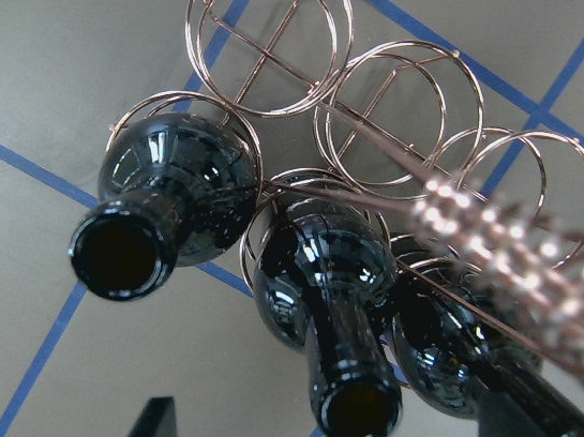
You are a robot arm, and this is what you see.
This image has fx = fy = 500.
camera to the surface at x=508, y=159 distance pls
39.3 centimeters
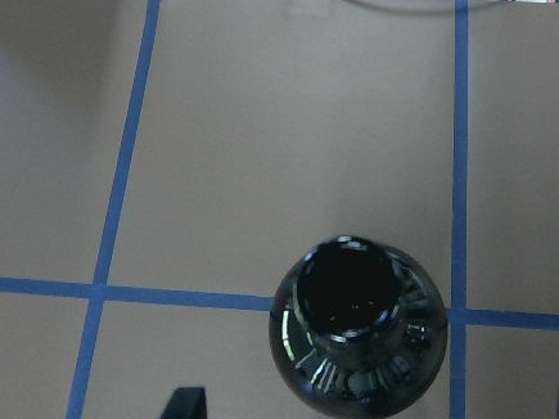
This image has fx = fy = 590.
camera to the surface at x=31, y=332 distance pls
41.3 centimeters
